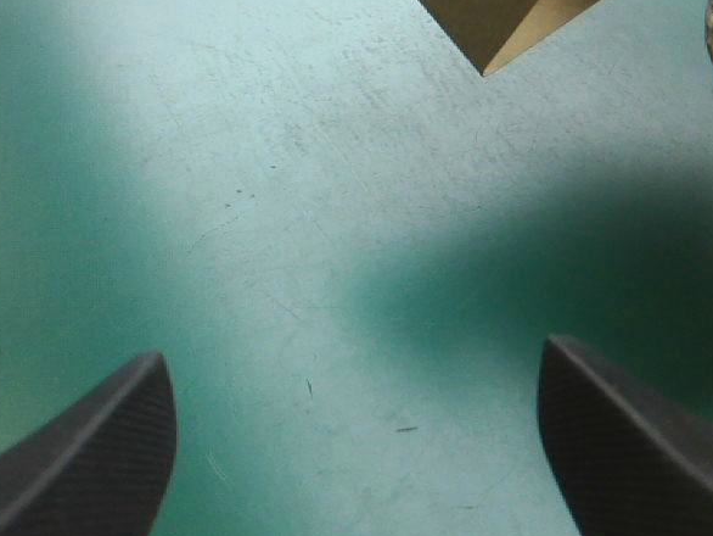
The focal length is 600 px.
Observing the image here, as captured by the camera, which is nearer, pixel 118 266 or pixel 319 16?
pixel 118 266

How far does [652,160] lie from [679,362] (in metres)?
0.148

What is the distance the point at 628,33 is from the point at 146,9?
0.431 meters

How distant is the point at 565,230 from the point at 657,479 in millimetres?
293

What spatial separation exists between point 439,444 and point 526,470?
3.9 cm

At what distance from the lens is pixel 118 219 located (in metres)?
0.388

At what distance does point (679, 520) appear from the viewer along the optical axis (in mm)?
75

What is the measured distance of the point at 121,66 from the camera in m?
0.503

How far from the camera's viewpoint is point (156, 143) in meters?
0.435

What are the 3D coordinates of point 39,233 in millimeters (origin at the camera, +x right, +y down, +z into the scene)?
(-204, -23, 386)

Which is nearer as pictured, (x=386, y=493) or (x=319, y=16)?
(x=386, y=493)

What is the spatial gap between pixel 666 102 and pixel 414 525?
1.096ft

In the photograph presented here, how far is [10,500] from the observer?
0.234 feet

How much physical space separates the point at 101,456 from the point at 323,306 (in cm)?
24.5

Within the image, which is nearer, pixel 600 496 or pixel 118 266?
pixel 600 496

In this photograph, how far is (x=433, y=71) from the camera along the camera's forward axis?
46.7 centimetres

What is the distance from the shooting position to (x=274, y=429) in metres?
0.293

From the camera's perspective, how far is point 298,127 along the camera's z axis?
0.435 meters

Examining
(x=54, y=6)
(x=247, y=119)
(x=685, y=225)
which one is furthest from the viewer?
(x=54, y=6)

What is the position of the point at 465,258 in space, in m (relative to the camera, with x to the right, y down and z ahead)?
(0.063, -0.005, 0.349)

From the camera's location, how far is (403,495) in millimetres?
271

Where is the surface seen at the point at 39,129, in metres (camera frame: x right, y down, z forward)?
(-0.242, -0.106, 0.454)

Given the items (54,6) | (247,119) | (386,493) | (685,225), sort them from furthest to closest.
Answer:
(54,6) → (247,119) → (685,225) → (386,493)
